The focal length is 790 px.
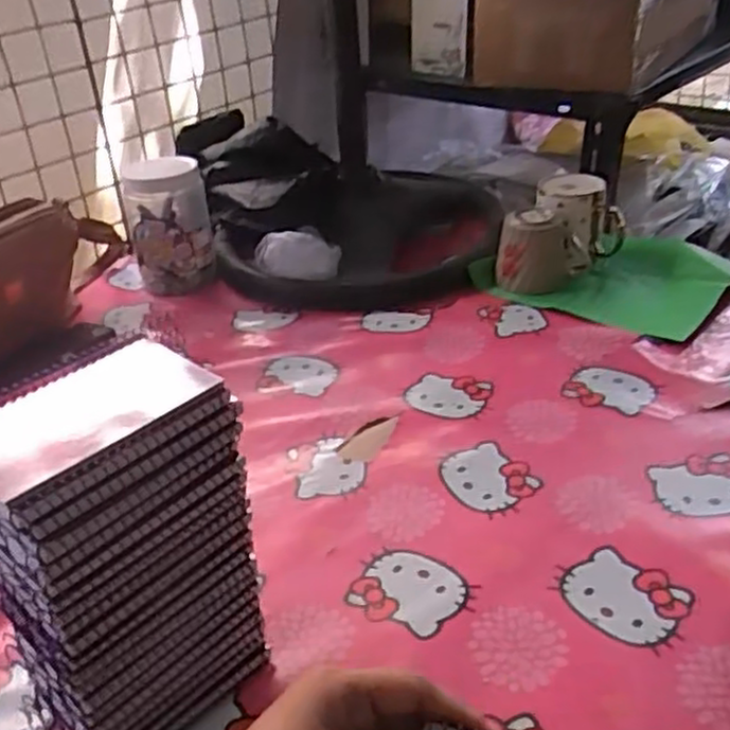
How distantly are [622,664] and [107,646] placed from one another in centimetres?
32.5

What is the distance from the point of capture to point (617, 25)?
3.229 ft

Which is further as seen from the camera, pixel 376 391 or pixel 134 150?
pixel 134 150

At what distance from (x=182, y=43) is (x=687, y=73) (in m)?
0.71

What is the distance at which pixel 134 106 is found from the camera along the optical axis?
110.3cm

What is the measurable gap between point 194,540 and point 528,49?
0.84 metres

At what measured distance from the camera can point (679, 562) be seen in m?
0.59

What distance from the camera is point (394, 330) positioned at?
89.8 centimetres

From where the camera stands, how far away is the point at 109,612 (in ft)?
1.37

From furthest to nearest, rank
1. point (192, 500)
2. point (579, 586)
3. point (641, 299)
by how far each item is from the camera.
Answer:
point (641, 299)
point (579, 586)
point (192, 500)

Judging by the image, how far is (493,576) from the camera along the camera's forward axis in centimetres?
58.6

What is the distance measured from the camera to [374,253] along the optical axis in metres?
1.05

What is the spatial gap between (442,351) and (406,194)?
0.34 metres

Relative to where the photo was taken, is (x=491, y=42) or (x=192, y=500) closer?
(x=192, y=500)

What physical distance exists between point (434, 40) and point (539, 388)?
25.04 inches

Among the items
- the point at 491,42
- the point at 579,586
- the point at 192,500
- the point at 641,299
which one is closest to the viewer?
the point at 192,500

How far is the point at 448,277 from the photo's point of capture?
95.5 centimetres

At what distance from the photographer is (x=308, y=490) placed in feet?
2.24

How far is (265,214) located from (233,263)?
3.18 inches

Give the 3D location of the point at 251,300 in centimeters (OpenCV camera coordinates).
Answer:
(-14.1, -8.0, 97.9)

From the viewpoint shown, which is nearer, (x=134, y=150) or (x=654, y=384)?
(x=654, y=384)

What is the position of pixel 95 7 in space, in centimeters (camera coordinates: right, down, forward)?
(-34.8, -46.1, 101.3)

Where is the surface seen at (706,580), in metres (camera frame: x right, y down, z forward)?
(0.239, 0.152, 0.573)
